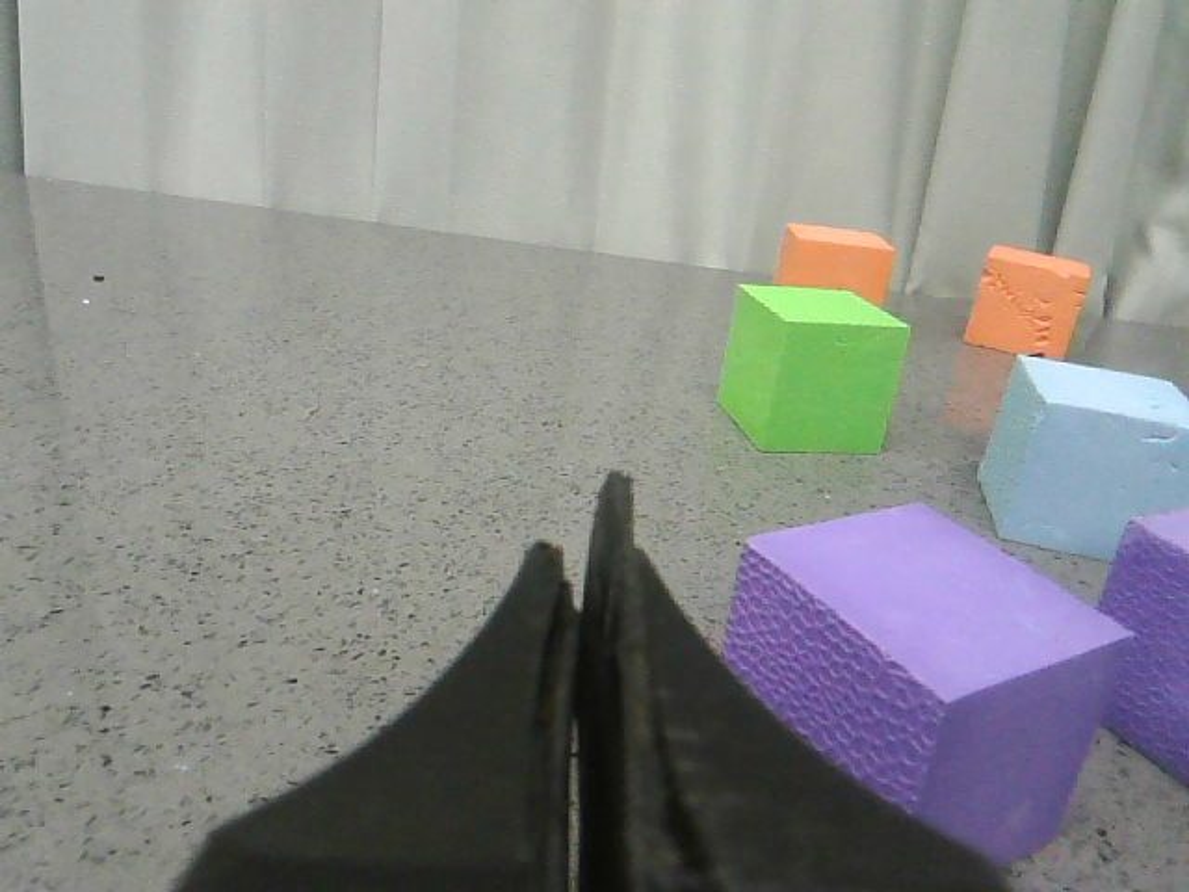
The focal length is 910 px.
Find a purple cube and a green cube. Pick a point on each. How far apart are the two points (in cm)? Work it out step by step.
Purple cube: pixel (939, 668), depth ≈ 17.4 cm
Green cube: pixel (814, 354), depth ≈ 39.5 cm
Gap across the image ≈ 7.8 cm
Depth gap = 39.5 - 17.4 = 22.1 cm
Total distance = sqrt(gap across the image^2 + depth gap^2) = sqrt(7.8^2 + 22.1^2) = 23.4 cm
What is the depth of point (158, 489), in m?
0.315
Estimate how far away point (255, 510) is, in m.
0.311
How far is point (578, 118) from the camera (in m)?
0.726
